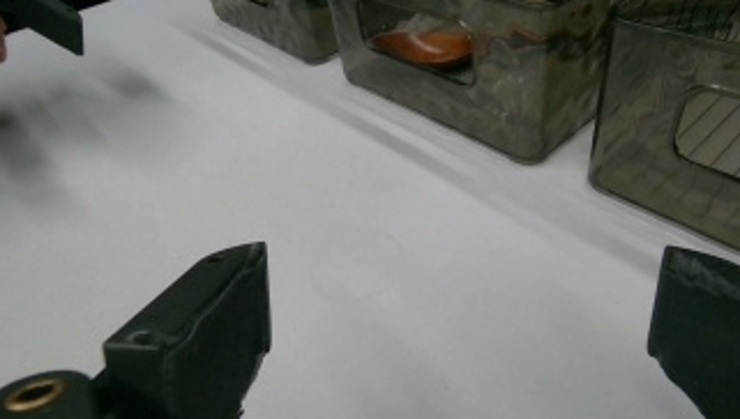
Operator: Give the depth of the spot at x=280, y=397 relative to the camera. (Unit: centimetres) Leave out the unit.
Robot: 17.1
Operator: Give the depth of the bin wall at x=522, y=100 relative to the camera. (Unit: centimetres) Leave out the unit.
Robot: 21.5
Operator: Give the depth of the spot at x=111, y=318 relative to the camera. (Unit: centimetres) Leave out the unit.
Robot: 21.2
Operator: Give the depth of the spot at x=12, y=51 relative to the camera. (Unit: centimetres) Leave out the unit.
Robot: 47.0
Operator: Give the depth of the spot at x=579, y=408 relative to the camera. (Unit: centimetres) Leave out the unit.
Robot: 14.7
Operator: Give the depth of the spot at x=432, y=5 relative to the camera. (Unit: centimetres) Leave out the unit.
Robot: 22.6
